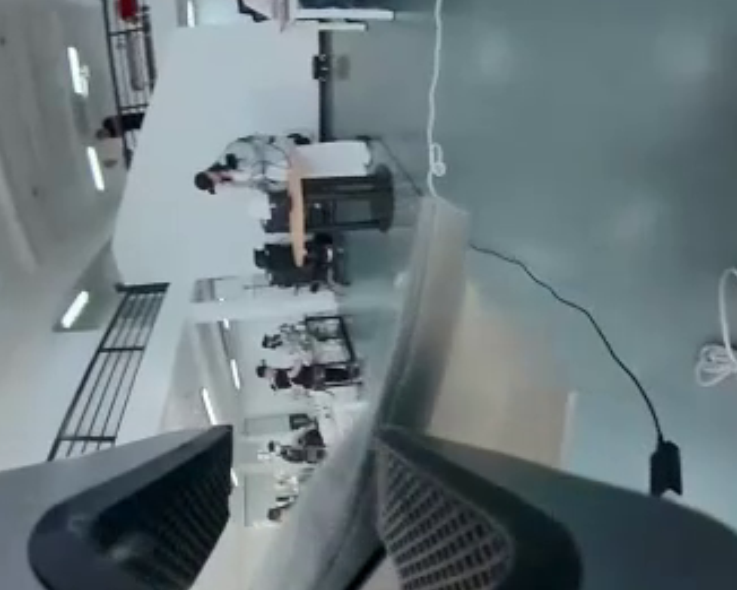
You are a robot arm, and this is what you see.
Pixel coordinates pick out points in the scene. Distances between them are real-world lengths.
> How much distance lies between point column 500, row 288 and point column 489, row 114, point to point? Roughly is fine.
72 cm
> From the camera, how far is point column 521, row 46? Roughly is fine.
103 cm
> Pick the nearer of point column 500, row 288 and point column 410, row 202.
point column 500, row 288
